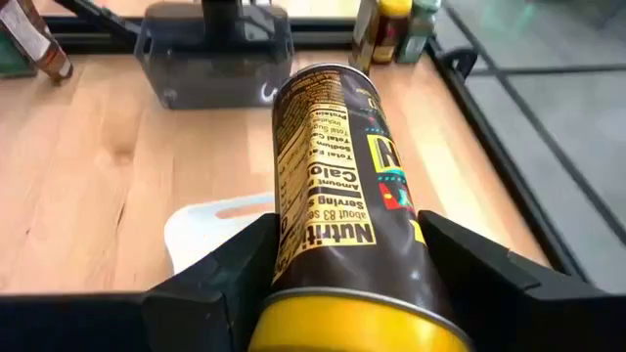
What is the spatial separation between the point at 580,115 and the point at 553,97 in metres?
0.18

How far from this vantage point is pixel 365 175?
0.09 metres

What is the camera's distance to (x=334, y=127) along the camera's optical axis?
0.10 meters

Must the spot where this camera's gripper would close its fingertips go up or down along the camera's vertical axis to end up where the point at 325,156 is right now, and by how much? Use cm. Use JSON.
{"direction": "up", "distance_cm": 2.3}

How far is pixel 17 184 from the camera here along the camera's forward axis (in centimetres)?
36.0

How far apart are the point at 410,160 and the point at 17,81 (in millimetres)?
568

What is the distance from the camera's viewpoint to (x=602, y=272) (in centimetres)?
128.2

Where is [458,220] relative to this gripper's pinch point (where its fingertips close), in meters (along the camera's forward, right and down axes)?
(0.283, 0.172, 0.040)

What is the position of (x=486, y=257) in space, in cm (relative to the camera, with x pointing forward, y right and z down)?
(7.0, 3.9, 1.9)

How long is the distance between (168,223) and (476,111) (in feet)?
1.50

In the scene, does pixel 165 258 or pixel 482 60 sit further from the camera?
pixel 482 60

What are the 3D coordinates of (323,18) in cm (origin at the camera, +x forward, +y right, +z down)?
(58.9, 2.3, -29.0)

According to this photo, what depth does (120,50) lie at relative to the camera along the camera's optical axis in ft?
1.64

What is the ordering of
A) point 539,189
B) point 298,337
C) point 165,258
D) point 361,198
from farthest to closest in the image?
point 539,189 → point 165,258 → point 361,198 → point 298,337

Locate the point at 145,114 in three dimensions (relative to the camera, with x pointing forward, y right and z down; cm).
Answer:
(43.8, -23.0, -8.2)

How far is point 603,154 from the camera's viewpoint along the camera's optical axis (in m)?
1.69

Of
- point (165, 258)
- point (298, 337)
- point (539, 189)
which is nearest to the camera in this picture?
point (298, 337)

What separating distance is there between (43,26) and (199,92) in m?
0.22

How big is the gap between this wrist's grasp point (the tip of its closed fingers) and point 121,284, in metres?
0.30

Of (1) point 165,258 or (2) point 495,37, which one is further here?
(2) point 495,37

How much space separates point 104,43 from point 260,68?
27.4 centimetres

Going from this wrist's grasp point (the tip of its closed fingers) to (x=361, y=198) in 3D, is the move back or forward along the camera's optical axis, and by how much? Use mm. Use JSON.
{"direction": "back", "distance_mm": 26}

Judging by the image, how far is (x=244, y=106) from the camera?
0.46 m

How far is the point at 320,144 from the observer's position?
0.323ft

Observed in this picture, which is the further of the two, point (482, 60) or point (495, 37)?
point (495, 37)

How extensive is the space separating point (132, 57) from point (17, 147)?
0.21 metres

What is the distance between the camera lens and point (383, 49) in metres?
0.51
